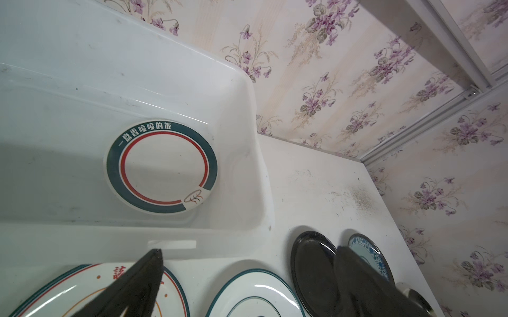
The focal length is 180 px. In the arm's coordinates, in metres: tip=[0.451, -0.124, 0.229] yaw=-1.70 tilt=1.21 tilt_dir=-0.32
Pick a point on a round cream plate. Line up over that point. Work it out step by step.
Round cream plate: at (69, 292)
Spot straight below the gripper: (180, 293)
Gap right in the picture: about -0.117 m
Gap up in the picture: about -0.001 m
Picture right, in the arm's axes = (cos(yaw), sin(yaw)) = (cos(-1.70), sin(-1.70)) = (-0.129, -0.992)
Picture up, in the arm's axes = (-sin(yaw), cos(yaw)) = (0.992, -0.129)
Move = gap right * picture right + gap up * picture up = -0.117 * (-0.129, -0.992) + (-0.001) * (0.992, -0.129) = (0.014, 0.116) m
New position = tip + move = (0.451, -0.124) + (0.014, 0.116) = (0.465, -0.008) m
Distance to move = sqrt(0.014^2 + 0.116^2) = 0.117 m
Lined up to begin with (within 0.02 m)? 0.117 >= 0.02, so no
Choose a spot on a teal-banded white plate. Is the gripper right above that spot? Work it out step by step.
Teal-banded white plate: at (256, 294)
Spot straight below the gripper: (180, 293)
Gap right in the picture: about 0.120 m
Gap up in the picture: about 0.003 m
Picture right, in the arm's axes = (cos(yaw), sin(yaw)) = (cos(-1.70), sin(-1.70)) = (-0.129, -0.992)
Picture up, in the arm's axes = (-sin(yaw), cos(yaw)) = (0.992, -0.129)
Move = gap right * picture right + gap up * picture up = 0.120 * (-0.129, -0.992) + 0.003 * (0.992, -0.129) = (-0.013, -0.119) m
New position = tip + move = (0.451, -0.124) + (-0.013, -0.119) = (0.438, -0.243) m
Distance to move = sqrt((-0.013)^2 + (-0.119)^2) = 0.120 m
Lined up (within 0.02 m)? 0.120 >= 0.02, so no
